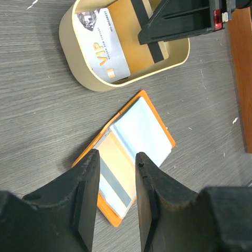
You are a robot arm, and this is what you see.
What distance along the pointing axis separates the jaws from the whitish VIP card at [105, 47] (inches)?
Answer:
Looks like 6.7in.
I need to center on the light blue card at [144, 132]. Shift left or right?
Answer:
I'm going with right.
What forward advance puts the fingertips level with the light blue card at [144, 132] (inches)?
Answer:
Approximately 4.4in.
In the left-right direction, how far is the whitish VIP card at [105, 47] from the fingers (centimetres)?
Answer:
1.6cm left to line up with the whitish VIP card at [105, 47].
